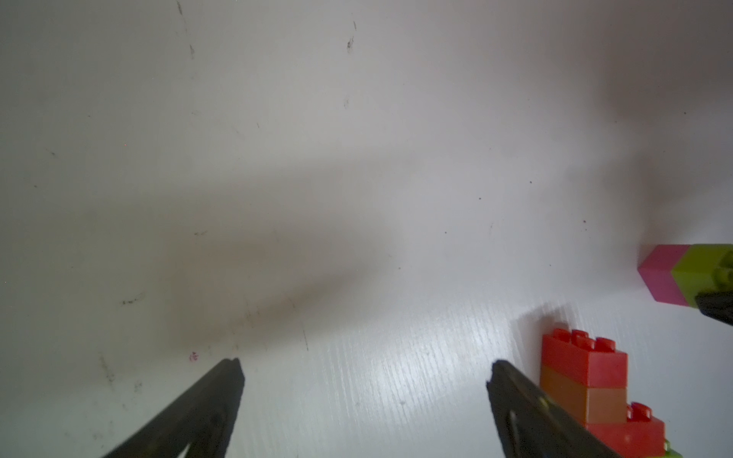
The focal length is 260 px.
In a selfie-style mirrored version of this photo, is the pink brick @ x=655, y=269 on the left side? yes
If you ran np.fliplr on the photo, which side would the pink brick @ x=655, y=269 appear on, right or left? left
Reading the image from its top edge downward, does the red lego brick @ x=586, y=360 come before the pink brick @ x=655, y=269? no
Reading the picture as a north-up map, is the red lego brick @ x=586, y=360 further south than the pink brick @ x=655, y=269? yes
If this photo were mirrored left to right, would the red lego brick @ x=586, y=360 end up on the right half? no
